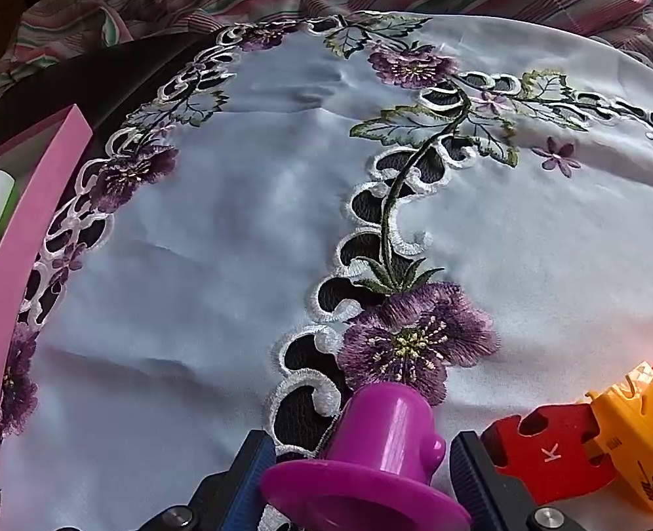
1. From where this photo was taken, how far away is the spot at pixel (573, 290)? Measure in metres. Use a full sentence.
The spot at pixel (573, 290) sits 0.149m from the camera.
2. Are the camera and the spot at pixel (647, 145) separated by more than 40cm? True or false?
False
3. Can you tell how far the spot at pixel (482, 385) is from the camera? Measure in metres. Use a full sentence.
The estimated depth of the spot at pixel (482, 385) from the camera is 0.130m.
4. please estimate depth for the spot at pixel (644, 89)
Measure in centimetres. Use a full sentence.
The camera sees the spot at pixel (644, 89) at a depth of 24.2cm.
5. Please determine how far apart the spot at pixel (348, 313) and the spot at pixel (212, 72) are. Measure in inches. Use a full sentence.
The distance separating the spot at pixel (348, 313) and the spot at pixel (212, 72) is roughly 9.4in.
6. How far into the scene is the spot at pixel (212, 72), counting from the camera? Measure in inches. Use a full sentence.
Relative to the camera, the spot at pixel (212, 72) sits at a depth of 11.2in.
